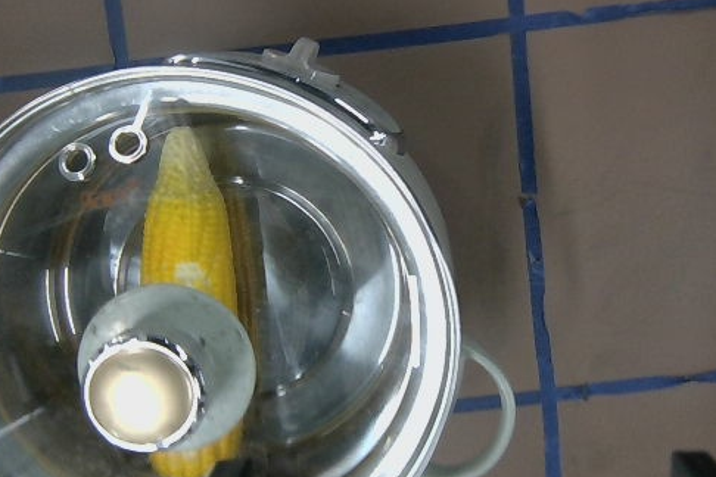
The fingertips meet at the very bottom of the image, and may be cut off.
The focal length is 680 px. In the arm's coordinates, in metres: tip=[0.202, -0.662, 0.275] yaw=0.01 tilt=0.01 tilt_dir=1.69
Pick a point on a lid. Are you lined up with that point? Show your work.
Lid: pixel (71, 214)
Going straight down, the gripper lands at: (435, 324)
Gap right in the image ≈ -0.190 m
Gap up in the image ≈ 0.050 m
Image right, in the arm's axes = (cos(yaw), sin(yaw)) = (cos(0.01), sin(0.01)) = (1.000, 0.010)
Image up, in the arm's axes = (-sin(yaw), cos(yaw)) = (-0.010, 1.000)
Move = gap right × image right + gap up × image up = -0.190 × (1.000, 0.010) + 0.050 × (-0.010, 1.000) = (-0.191, 0.048) m
New position = tip + move = (0.202, -0.662) + (-0.191, 0.048) = (0.011, -0.614) m
Distance to move = √((-0.191)² + 0.048²) = 0.197 m
Lined up (within 0.02 m)? 0.197 ≥ 0.02, so no
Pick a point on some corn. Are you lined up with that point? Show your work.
Corn: pixel (186, 237)
Going straight down, the gripper lands at: (435, 324)
Gap right in the image ≈ -0.124 m
Gap up in the image ≈ 0.037 m
Image right, in the arm's axes = (cos(yaw), sin(yaw)) = (cos(0.01), sin(0.01)) = (1.000, 0.010)
Image up, in the arm's axes = (-sin(yaw), cos(yaw)) = (-0.010, 1.000)
Move = gap right × image right + gap up × image up = -0.124 × (1.000, 0.010) + 0.037 × (-0.010, 1.000) = (-0.124, 0.036) m
New position = tip + move = (0.202, -0.662) + (-0.124, 0.036) = (0.078, -0.626) m
Distance to move = √((-0.124)² + 0.036²) = 0.129 m
Lined up (within 0.02 m)? 0.129 ≥ 0.02, so no
